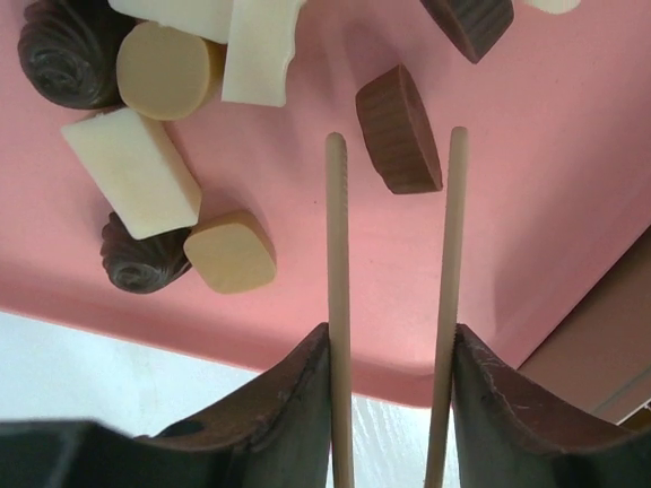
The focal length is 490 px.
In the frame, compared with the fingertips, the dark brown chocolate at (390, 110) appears higher.
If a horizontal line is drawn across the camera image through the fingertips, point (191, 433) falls below it.
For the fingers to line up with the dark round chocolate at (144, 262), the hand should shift 7.8 centimeters left.
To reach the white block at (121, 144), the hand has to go left.
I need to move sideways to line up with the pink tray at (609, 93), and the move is 6.6 centimeters right.
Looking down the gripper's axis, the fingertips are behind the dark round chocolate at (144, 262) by 1.8 centimeters.
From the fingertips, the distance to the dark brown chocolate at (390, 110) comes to 6.4 centimeters.
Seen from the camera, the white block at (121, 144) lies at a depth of 12.8 centimeters.
